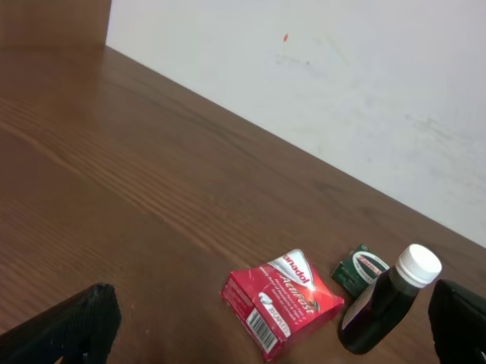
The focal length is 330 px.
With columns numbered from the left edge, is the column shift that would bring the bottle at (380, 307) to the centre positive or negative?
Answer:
negative
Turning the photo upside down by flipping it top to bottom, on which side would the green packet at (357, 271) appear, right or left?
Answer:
right
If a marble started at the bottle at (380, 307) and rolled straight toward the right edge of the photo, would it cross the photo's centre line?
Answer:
no
